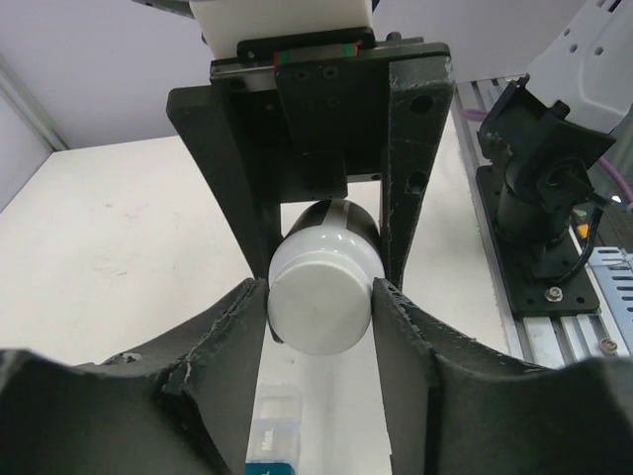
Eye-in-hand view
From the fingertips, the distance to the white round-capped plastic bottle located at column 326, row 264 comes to 1.4 centimetres.
